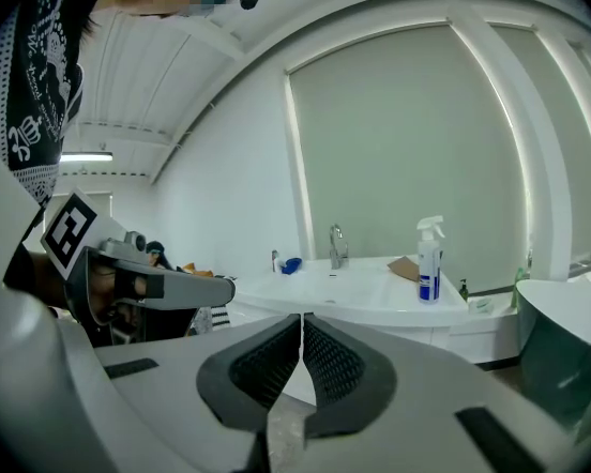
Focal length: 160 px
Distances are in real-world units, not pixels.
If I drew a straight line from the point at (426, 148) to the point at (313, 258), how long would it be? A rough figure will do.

Best guess: 1.1m.

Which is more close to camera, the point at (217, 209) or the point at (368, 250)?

I'd say the point at (368, 250).

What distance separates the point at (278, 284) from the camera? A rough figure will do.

I'd say 0.8m.

